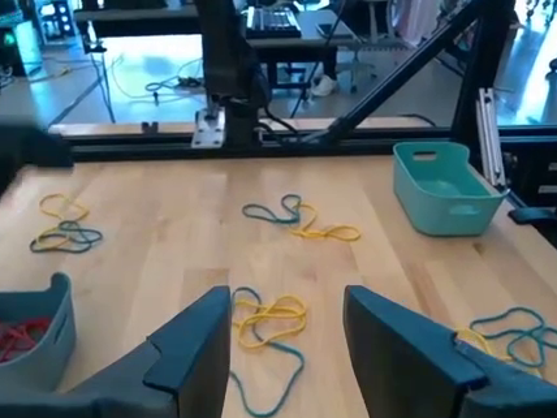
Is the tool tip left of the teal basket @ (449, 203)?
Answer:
yes
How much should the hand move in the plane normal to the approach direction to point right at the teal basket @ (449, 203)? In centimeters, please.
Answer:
21.1 right, 6.7 down
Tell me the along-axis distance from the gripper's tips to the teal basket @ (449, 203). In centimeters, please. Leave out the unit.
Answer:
35.7
